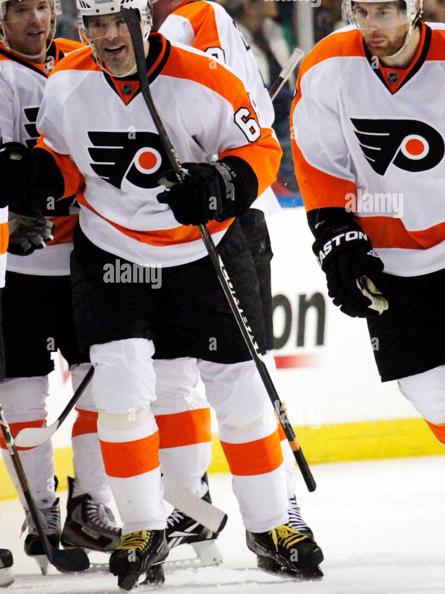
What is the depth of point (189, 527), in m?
6.012
